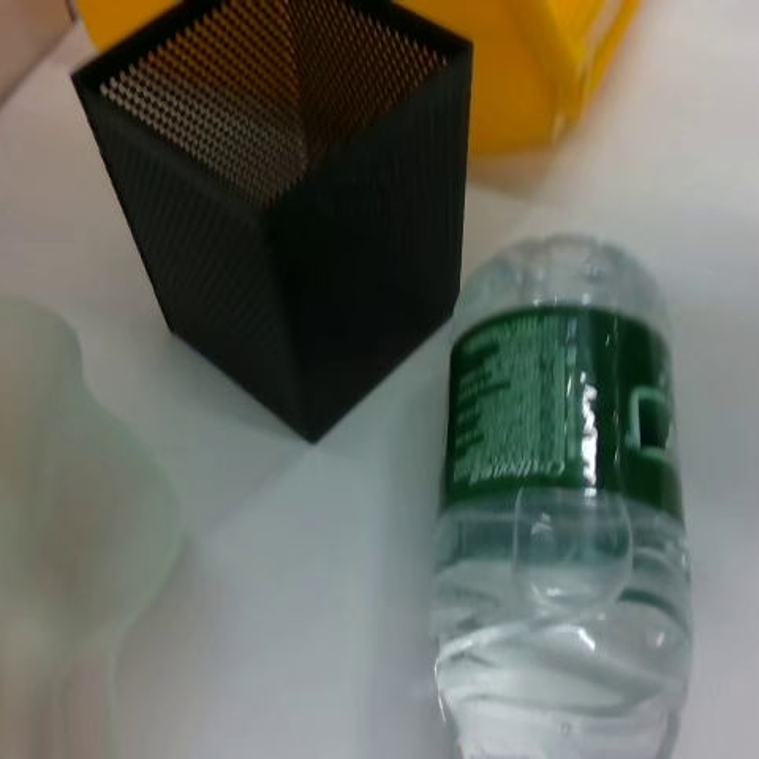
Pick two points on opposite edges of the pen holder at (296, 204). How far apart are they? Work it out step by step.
Actual size ≈ 9.6 cm
Edges: (127, 220), (462, 220)
Apparent size = 462 - 127 = 335 px
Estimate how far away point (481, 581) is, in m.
0.221
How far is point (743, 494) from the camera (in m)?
0.277
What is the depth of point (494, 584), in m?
0.219
